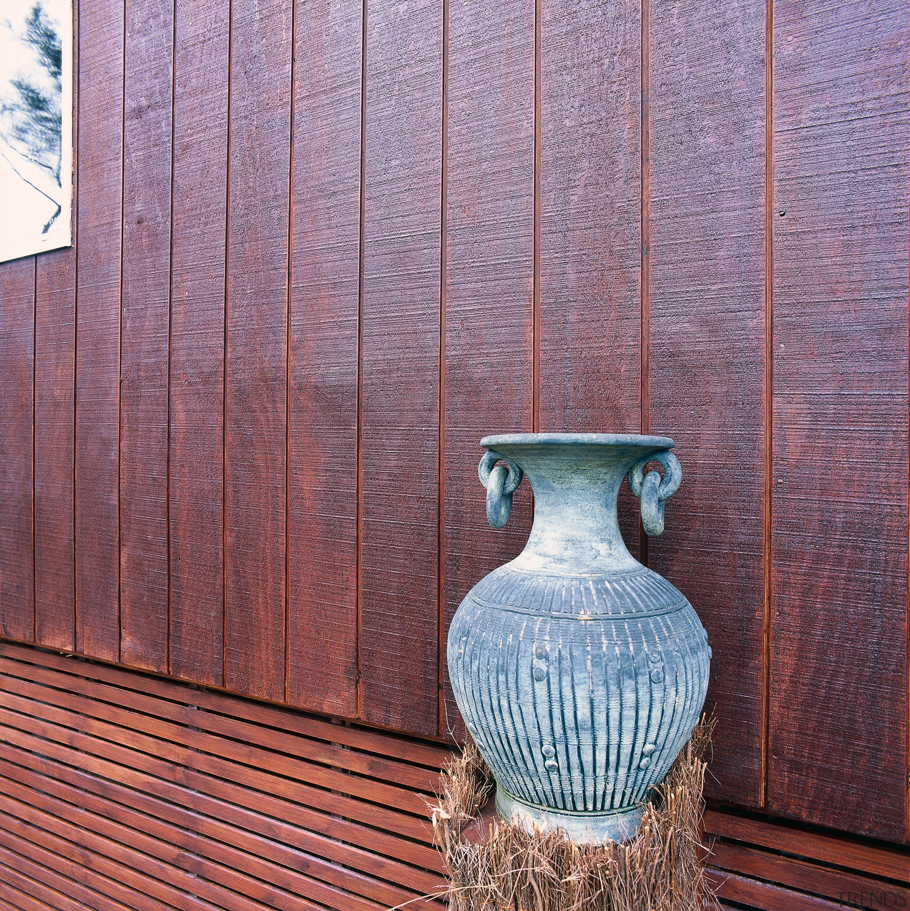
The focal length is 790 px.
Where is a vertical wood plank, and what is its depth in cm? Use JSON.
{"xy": [54, 447], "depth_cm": 205.7}
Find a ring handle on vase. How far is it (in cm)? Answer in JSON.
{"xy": [655, 489], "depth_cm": 109.5}
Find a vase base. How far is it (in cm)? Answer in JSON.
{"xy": [571, 820], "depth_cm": 105.1}
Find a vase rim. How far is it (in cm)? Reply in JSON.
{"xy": [575, 439], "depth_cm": 104.1}
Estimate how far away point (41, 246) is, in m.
2.09
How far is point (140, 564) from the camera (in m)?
1.87
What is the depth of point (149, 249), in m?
1.88
